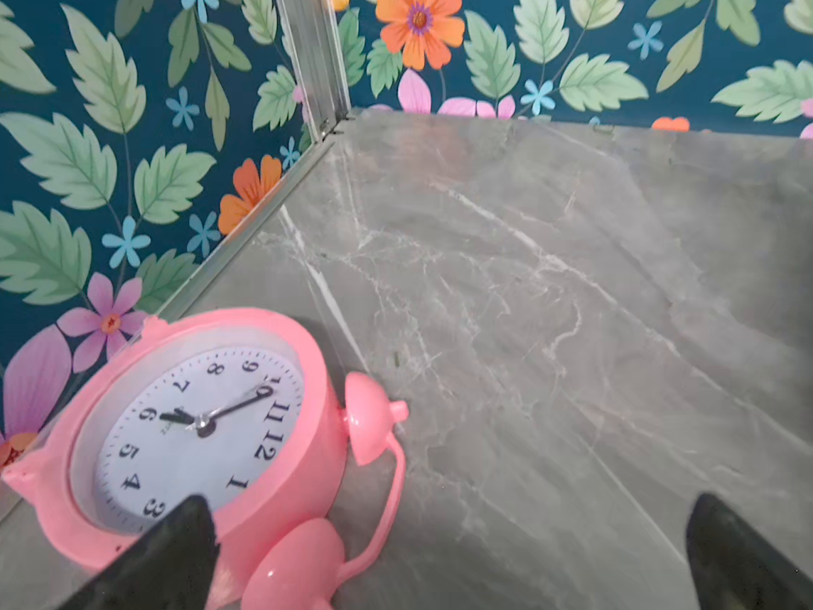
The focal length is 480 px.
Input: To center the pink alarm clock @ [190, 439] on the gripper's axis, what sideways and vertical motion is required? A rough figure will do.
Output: 11 centimetres to the left / 6 centimetres down.
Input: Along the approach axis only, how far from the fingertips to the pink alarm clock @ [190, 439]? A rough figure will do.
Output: Roughly 8 centimetres.
